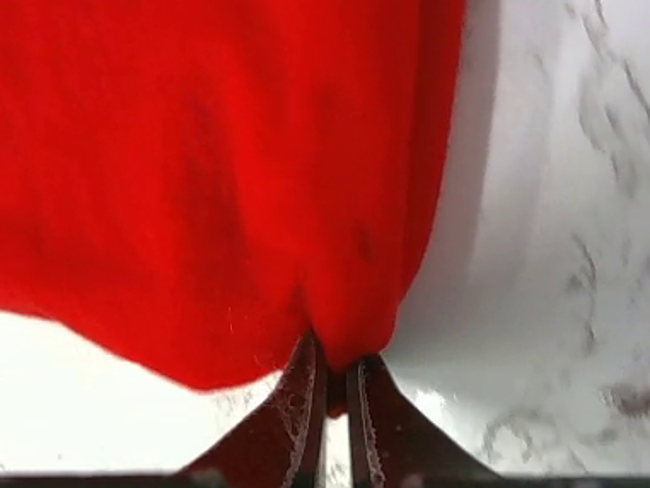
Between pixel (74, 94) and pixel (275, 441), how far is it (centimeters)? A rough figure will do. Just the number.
11
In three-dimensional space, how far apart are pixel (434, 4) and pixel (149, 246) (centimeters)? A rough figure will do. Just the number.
9
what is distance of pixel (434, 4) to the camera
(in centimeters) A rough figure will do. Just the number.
11
